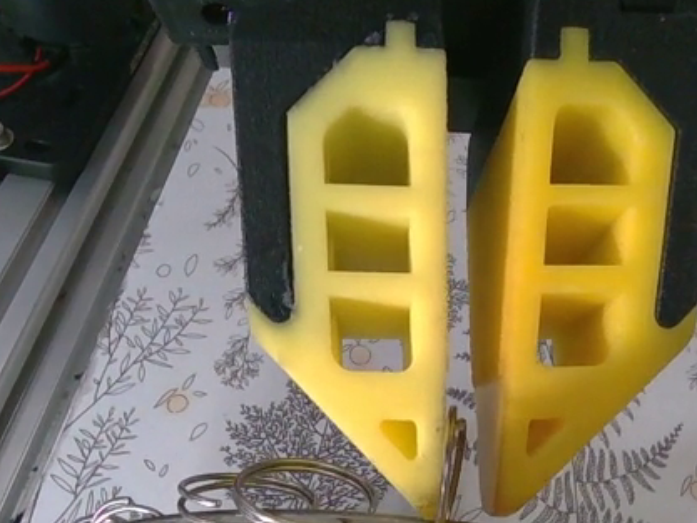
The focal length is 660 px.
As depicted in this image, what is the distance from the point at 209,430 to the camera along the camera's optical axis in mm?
243

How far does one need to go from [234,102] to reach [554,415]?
5.8 centimetres

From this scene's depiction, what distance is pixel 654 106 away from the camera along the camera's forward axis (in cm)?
8.2

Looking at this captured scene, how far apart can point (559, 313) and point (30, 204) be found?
274mm

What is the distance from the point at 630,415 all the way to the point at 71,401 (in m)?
0.22

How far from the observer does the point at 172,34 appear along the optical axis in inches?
4.50

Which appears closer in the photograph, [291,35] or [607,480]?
[291,35]

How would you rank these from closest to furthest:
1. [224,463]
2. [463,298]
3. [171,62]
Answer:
[224,463] < [463,298] < [171,62]

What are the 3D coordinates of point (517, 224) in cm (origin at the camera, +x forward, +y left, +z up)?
(8.4, -2.2, 0.5)

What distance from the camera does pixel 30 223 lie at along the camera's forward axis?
0.30 metres

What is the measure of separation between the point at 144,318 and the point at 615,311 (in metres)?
0.22

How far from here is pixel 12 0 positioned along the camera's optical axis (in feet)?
1.05

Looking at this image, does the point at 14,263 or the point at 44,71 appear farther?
the point at 44,71

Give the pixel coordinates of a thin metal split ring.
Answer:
(453, 463)

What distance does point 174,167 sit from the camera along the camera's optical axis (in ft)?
1.05

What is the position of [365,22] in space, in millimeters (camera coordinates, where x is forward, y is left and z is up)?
(84, -2, 30)

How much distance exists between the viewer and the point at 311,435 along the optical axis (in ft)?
0.80

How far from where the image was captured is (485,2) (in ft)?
0.32
